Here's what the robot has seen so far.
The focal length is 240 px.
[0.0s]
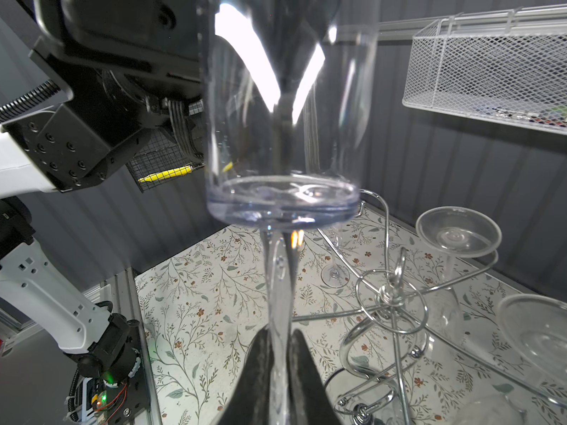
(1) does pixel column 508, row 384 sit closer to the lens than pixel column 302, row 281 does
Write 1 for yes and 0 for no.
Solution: 1
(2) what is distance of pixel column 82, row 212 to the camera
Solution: about 61.5 centimeters
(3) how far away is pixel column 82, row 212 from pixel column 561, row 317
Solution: about 85.2 centimeters
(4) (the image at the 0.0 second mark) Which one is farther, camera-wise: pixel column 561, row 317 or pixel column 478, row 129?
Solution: pixel column 478, row 129
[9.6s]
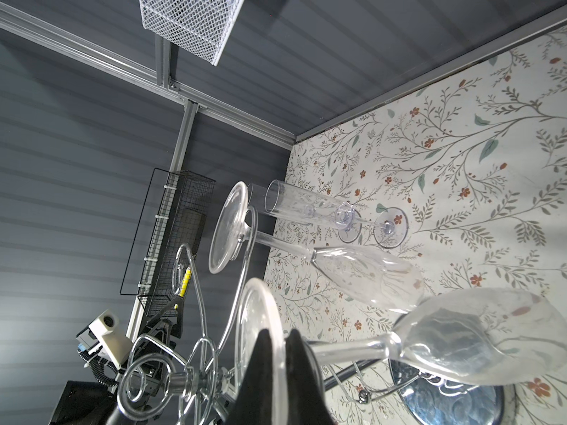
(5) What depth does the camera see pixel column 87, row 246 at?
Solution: about 67.1 centimeters
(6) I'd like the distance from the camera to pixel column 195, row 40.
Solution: about 33.0 centimeters
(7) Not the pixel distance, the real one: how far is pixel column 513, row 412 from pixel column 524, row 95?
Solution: about 34.8 centimeters
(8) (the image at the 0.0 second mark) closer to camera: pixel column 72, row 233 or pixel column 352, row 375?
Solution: pixel column 352, row 375
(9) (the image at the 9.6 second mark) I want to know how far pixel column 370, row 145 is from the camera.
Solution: about 53.2 centimeters
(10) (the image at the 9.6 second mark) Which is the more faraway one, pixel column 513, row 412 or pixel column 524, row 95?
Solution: pixel column 524, row 95
